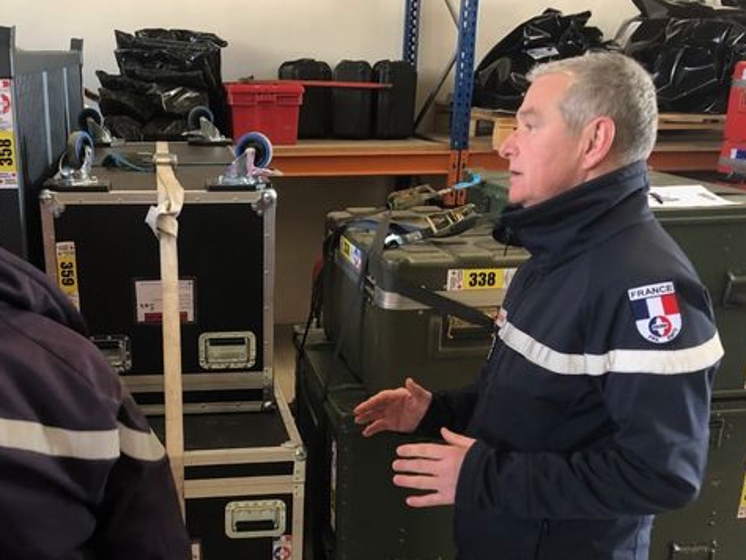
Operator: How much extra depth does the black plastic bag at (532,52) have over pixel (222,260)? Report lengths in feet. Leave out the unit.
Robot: 6.2
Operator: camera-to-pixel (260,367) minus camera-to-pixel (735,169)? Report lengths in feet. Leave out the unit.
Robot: -5.7
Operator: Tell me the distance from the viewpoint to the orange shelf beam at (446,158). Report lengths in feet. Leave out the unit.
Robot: 14.4
